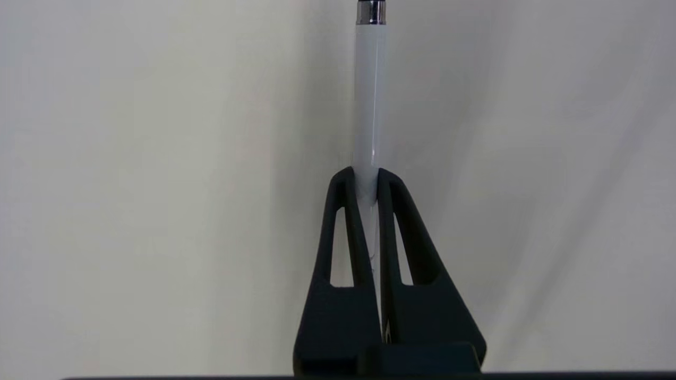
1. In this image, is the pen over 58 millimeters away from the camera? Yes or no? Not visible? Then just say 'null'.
yes
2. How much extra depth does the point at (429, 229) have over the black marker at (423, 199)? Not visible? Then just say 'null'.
null
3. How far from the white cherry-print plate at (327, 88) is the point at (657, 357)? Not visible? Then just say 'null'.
null
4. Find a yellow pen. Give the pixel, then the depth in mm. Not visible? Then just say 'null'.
null
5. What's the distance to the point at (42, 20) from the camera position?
approximately 115 millimeters
